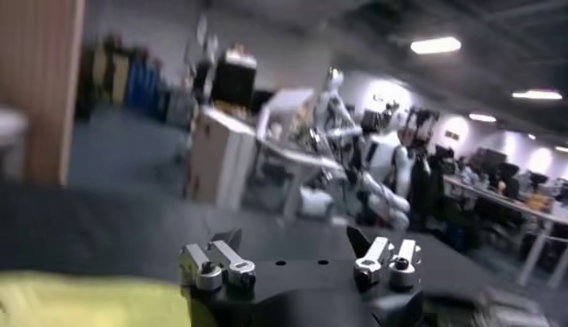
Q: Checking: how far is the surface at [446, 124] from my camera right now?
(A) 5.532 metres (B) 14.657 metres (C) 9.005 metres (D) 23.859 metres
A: A
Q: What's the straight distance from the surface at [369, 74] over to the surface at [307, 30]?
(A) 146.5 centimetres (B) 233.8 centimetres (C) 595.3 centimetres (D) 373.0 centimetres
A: A
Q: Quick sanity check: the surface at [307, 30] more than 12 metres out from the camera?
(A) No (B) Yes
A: A
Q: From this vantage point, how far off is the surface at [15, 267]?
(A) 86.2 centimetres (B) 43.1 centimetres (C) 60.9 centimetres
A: B
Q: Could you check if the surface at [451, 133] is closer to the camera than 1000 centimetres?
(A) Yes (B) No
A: A
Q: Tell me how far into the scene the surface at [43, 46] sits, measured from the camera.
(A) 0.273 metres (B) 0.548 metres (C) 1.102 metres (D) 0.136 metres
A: C
